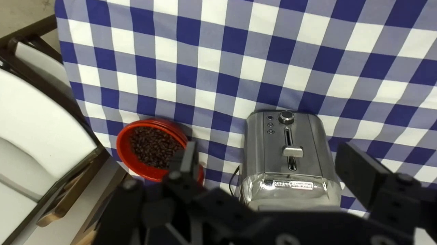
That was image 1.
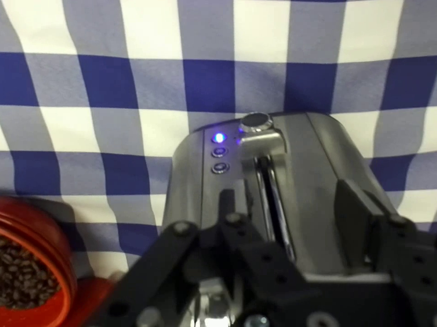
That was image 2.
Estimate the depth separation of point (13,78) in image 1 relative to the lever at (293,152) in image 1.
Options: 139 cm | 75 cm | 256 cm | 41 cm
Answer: 41 cm
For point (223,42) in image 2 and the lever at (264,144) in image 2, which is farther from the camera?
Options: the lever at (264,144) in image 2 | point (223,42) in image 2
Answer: point (223,42) in image 2
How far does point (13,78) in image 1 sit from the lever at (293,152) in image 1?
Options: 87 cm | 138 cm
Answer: 87 cm
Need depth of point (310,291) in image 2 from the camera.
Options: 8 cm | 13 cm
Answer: 8 cm
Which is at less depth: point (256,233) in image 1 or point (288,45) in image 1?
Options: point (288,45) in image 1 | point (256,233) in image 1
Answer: point (256,233) in image 1
